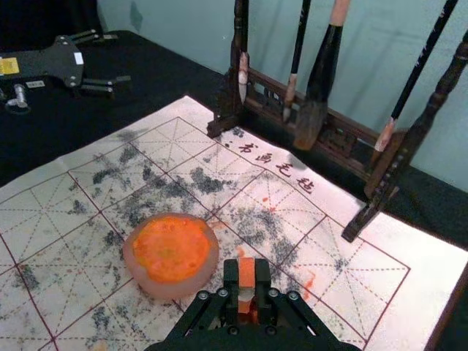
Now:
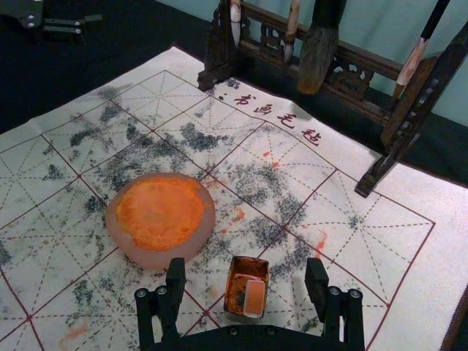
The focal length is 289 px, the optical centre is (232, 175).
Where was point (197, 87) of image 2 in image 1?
[206, 134]
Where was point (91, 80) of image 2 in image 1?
[112, 123]
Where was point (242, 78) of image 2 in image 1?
[246, 128]
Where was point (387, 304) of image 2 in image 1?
[365, 340]
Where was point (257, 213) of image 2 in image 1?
[255, 253]
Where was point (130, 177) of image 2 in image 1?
[145, 215]
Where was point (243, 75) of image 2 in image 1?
[247, 125]
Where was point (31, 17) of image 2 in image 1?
[73, 77]
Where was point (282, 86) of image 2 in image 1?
[281, 137]
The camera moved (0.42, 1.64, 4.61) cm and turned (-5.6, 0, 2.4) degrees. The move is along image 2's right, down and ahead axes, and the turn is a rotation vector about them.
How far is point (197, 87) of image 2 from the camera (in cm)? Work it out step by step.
Match in image 1: (206, 134)
Lens distortion: small
Without the rotation = (206, 134) rotated by (5.6, 0, -2.4) degrees = (203, 106)
Shift in y = 106 - 87 = 19 px
Pixels from centre = 106 - 175 = -69 px
Depth = (focal length * move down - pixels from centre * move ahead) / shift = (289 * 1.64 - (-69) * 4.61) / 19 = (473.96 - (-318.09)) / 19 = 792.05 / 19 = 41.7 cm
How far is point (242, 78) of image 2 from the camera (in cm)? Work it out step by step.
Match in image 1: (246, 128)
Lens distortion: small
Without the rotation = (246, 128) rotated by (5.6, 0, -2.4) degrees = (244, 98)
Shift in y = 98 - 78 = 20 px
Pixels from centre = 98 - 175 = -77 px
Depth = (focal length * move down - pixels from centre * move ahead) / shift = (289 * 1.64 - (-77) * 4.61) / 20 = (473.96 - (-354.97)) / 20 = 828.93 / 20 = 41.4 cm
